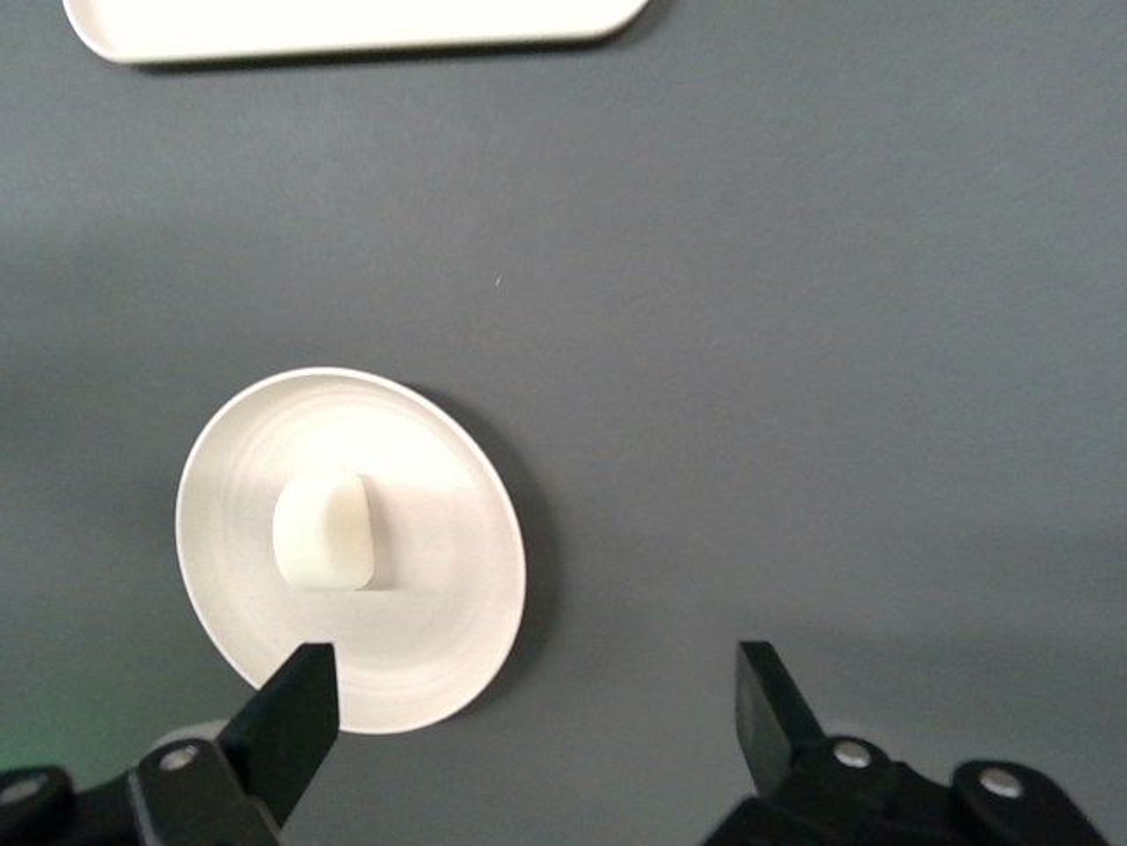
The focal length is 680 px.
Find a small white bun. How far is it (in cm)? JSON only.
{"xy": [324, 529], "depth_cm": 33.0}
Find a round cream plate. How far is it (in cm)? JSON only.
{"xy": [432, 598], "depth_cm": 36.8}
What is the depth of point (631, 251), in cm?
32.4
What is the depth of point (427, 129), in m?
0.333
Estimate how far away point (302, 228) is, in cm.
35.4
